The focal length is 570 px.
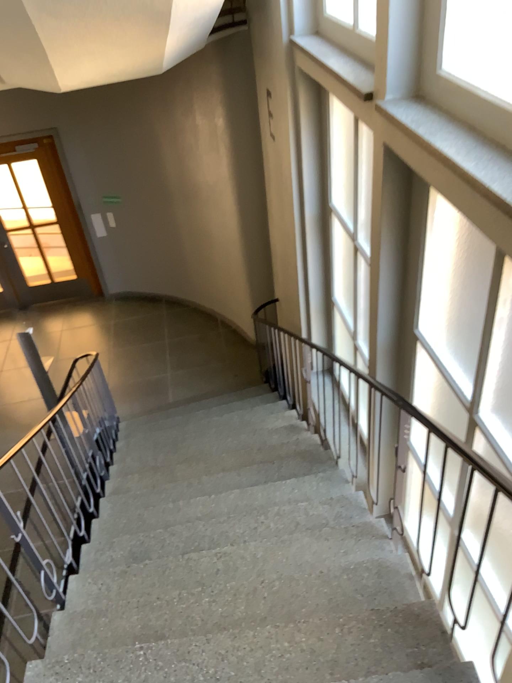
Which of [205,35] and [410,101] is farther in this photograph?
[205,35]

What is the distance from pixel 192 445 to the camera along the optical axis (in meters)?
4.70

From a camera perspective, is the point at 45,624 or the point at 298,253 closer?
the point at 45,624

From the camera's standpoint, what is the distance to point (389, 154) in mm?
2475

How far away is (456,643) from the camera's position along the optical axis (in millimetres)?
2047

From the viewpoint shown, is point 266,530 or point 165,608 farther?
point 266,530

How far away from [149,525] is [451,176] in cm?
258

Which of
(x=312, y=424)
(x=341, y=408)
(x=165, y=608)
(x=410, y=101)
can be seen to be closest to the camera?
(x=410, y=101)

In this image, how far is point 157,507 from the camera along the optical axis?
3633 millimetres

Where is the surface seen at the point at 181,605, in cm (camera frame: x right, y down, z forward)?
(-32, 120, 252)

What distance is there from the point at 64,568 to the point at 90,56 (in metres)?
3.07

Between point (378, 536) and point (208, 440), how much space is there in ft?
7.00

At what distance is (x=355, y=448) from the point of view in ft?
11.3

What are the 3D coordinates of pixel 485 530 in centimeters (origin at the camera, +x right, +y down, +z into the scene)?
(77, 66, 192)

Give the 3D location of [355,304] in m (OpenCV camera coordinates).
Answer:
(0.72, -0.22, 4.11)

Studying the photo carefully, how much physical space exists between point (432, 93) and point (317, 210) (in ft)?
7.07

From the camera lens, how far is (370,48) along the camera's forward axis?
2.82 m

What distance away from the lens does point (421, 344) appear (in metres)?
2.96

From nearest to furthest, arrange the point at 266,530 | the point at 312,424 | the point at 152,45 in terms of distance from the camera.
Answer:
the point at 266,530
the point at 152,45
the point at 312,424

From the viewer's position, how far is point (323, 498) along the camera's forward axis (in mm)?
3420

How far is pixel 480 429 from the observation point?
2414mm

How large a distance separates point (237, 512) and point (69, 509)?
0.95m

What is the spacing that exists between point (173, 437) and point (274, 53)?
10.5 feet
